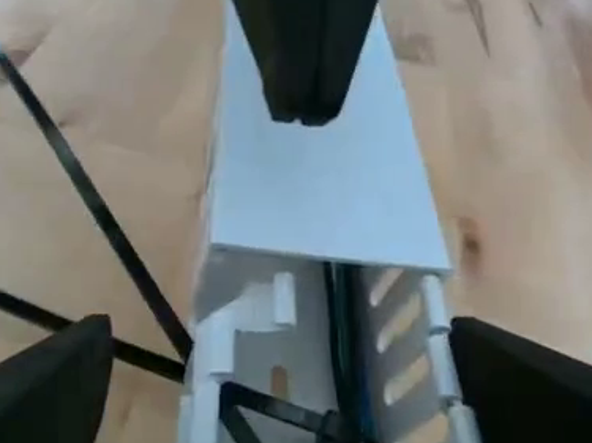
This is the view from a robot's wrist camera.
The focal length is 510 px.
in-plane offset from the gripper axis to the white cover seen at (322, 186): 8 mm right, then 31 mm up.
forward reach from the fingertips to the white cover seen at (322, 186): 15 mm.
